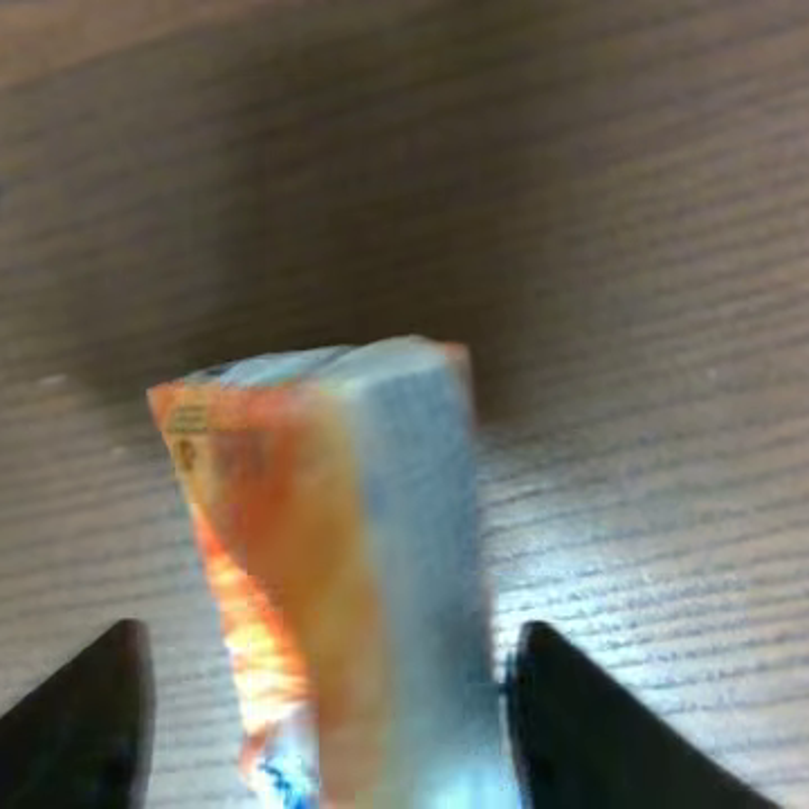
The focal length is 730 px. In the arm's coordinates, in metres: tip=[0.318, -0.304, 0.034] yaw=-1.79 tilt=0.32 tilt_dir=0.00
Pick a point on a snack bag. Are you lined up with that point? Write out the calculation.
Snack bag: at (367, 738)
Going straight down, the gripper lands at: (316, 663)
Error right in the image ≈ 0.007 m
Error up in the image ≈ -0.002 m
Image right, in the arm's axes = (cos(yaw), sin(yaw)) = (cos(-1.79), sin(-1.79)) = (-0.217, -0.976)
Image up, in the arm's axes = (-sin(yaw), cos(yaw)) = (0.976, -0.217)
Move = error right · image right + error up · image up = 0.007 · (-0.217, -0.976) + (-0.002) · (0.976, -0.217) = (-0.003, -0.006) m
Goal = tip + move = (0.318, -0.304) + (-0.003, -0.006) = (0.315, -0.310) m
Distance to move = √((-0.003)² + (-0.006)²) = 0.007 m
Lined up (within 0.02 m)? 0.007 < 0.02, so yes
